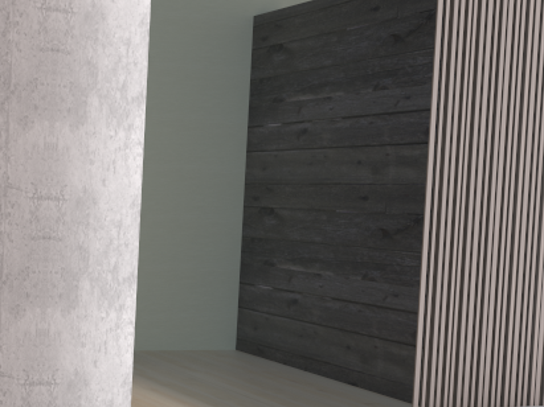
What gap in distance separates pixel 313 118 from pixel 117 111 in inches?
142

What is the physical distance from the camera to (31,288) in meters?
3.16

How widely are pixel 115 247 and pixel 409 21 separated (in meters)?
3.08

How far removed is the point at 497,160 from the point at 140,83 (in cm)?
142

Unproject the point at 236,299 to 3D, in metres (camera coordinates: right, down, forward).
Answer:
(-0.23, 0.62, 7.57)

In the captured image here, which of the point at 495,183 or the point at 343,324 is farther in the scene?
the point at 343,324

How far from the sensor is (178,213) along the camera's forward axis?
738cm

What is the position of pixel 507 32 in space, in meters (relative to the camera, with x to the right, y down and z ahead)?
(0.83, -0.60, 4.12)

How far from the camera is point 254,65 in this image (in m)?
7.53

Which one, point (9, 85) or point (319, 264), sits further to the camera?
point (319, 264)

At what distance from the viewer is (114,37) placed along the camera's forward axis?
3252mm

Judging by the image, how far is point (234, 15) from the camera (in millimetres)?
7528

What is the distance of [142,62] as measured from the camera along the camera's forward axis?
3.29 m

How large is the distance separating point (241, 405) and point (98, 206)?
242 cm

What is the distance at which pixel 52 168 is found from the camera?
3.18 meters

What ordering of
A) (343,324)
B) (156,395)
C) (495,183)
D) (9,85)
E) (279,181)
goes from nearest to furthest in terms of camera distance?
(9,85)
(495,183)
(156,395)
(343,324)
(279,181)

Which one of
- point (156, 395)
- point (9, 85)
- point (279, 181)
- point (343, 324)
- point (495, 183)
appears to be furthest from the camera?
point (279, 181)

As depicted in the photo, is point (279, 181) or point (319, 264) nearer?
point (319, 264)

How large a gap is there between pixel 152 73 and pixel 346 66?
139 cm

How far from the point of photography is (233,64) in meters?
7.53

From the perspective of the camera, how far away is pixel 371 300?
6.12 m

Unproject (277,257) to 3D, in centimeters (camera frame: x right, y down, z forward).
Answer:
(3, 33, 711)

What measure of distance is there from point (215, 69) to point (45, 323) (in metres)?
4.46
